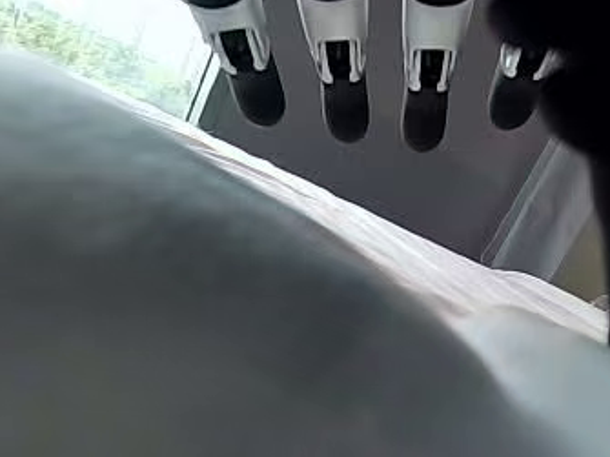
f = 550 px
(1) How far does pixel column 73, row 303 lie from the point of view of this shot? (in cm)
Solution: About 7.1 cm.
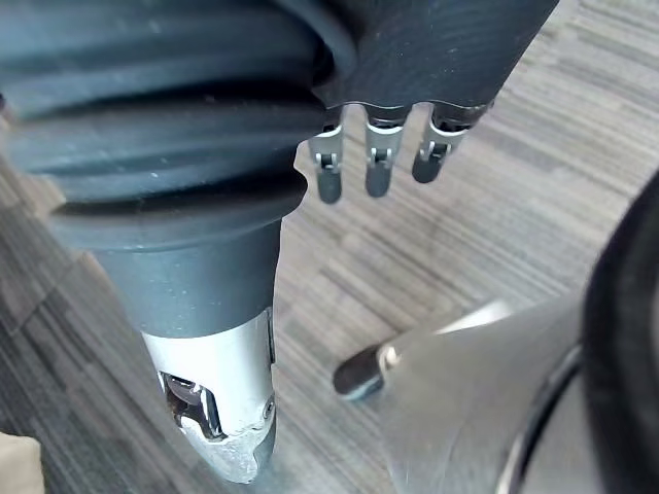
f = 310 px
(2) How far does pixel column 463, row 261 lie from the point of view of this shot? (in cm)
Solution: About 52.4 cm.
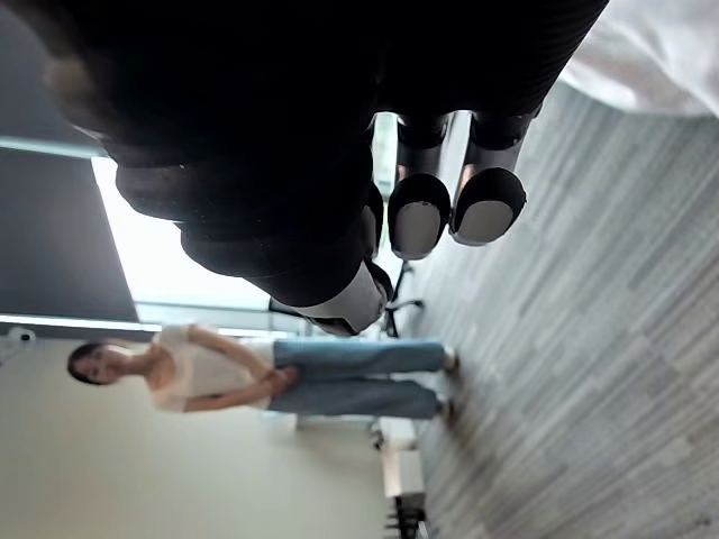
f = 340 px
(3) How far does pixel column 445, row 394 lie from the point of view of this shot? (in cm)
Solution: About 158.5 cm.
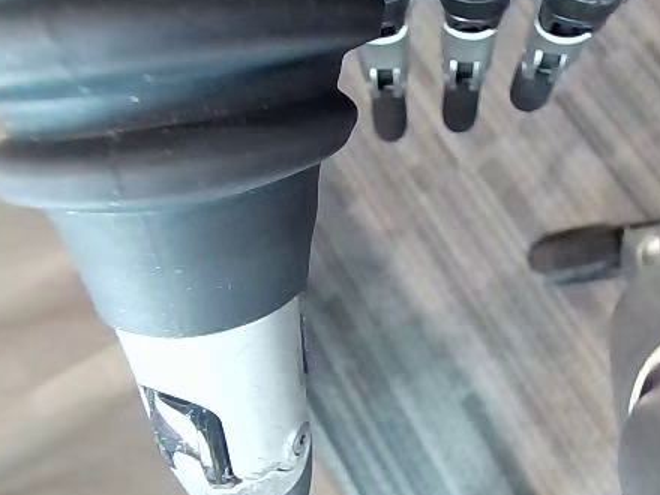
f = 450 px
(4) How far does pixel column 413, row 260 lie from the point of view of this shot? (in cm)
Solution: About 60.8 cm.
